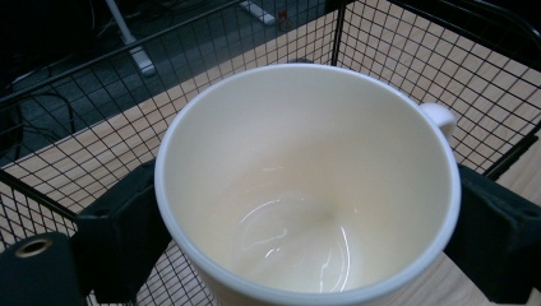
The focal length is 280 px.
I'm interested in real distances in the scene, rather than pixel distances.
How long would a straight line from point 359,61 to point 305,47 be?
89 millimetres.
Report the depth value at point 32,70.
1454 millimetres.
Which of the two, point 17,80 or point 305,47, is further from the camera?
Point 17,80.
